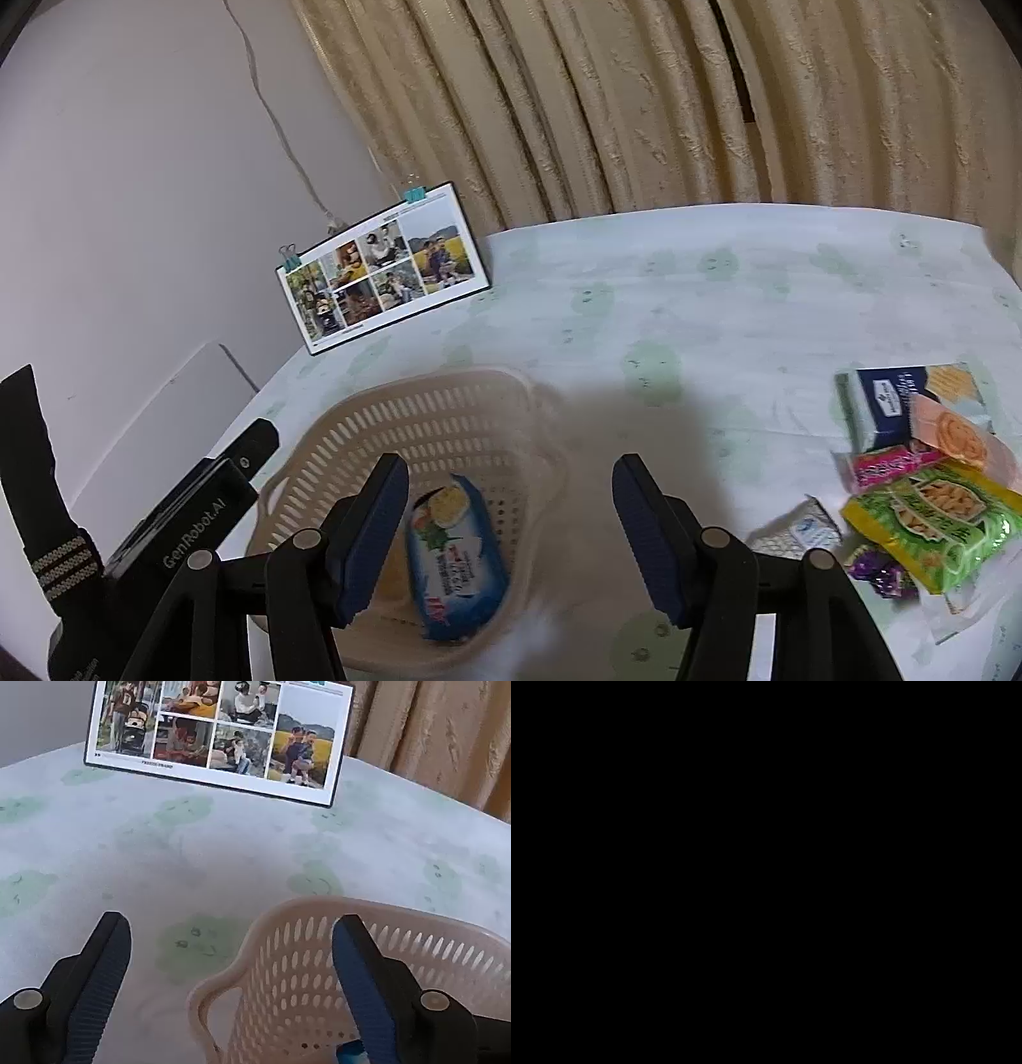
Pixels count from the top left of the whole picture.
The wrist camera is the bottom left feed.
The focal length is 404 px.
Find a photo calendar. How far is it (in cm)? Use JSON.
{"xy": [222, 725], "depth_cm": 43.4}
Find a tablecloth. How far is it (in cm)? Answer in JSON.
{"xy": [71, 856], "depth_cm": 30.3}
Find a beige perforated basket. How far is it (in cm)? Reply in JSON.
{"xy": [294, 1000], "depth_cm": 20.1}
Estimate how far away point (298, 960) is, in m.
0.198
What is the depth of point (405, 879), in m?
0.351
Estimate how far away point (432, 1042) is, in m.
0.061
